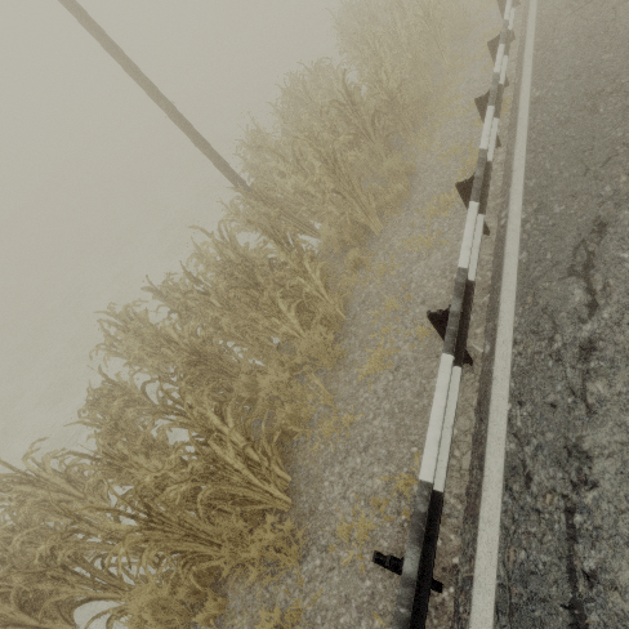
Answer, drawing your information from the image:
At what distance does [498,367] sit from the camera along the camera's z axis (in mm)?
4009

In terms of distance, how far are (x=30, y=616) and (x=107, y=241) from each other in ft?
63.1

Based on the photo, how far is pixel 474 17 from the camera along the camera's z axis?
34.7ft

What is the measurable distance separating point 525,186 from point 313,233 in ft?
14.0

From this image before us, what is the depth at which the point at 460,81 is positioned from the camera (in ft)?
28.4

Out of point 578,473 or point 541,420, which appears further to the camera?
point 541,420

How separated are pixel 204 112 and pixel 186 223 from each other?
20.8m

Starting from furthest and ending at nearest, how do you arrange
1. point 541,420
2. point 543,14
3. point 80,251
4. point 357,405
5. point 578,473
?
point 80,251, point 543,14, point 357,405, point 541,420, point 578,473

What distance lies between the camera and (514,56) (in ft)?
25.9

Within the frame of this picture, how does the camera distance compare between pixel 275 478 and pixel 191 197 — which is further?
pixel 191 197

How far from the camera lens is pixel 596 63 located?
588 cm

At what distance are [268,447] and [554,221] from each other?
165 inches

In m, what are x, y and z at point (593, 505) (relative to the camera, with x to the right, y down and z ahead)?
(2.00, 1.36, 2.91)

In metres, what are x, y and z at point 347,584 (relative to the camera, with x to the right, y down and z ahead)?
(0.31, 2.40, 3.85)

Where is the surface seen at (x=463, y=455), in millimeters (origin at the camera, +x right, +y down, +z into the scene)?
(1389, 1295, 3827)

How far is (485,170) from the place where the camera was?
4.92 meters

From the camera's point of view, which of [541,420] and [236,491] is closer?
[541,420]

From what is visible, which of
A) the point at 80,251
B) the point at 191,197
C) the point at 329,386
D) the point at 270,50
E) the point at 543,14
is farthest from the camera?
the point at 270,50

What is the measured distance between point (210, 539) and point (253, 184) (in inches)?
245

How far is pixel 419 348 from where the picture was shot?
4.93m

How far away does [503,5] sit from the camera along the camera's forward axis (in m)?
7.91

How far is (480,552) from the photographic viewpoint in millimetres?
3222

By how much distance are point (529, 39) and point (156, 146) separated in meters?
34.4
